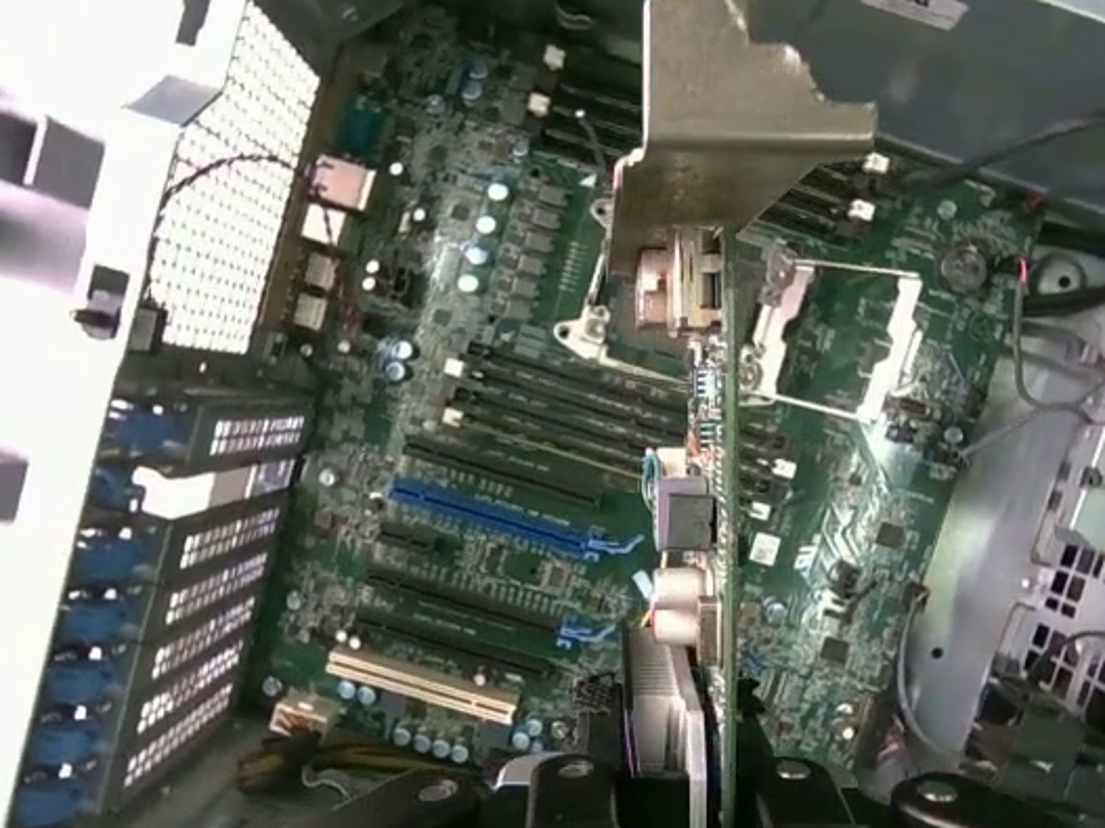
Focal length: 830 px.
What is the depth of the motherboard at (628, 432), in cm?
36.7
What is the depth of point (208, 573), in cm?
30.3
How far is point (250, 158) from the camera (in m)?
0.266
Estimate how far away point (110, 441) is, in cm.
23.8
